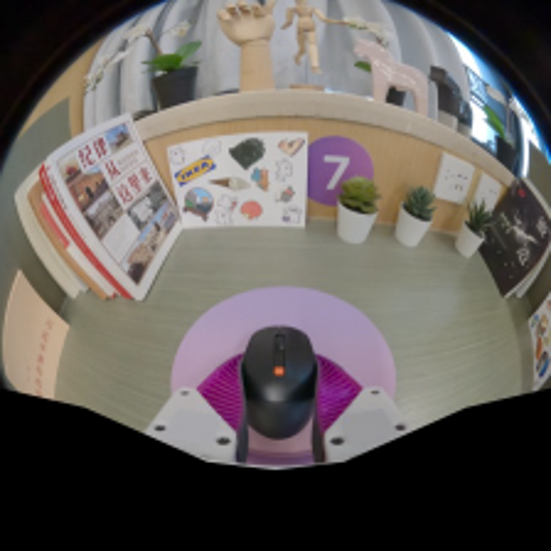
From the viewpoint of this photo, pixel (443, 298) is 24 cm away.
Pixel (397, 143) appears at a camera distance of 23 cm.
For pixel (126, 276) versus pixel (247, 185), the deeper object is pixel (247, 185).
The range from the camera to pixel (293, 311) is 24 cm.
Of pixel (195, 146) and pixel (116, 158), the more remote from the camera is pixel (195, 146).
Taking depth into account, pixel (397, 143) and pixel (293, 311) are 28 cm apart.
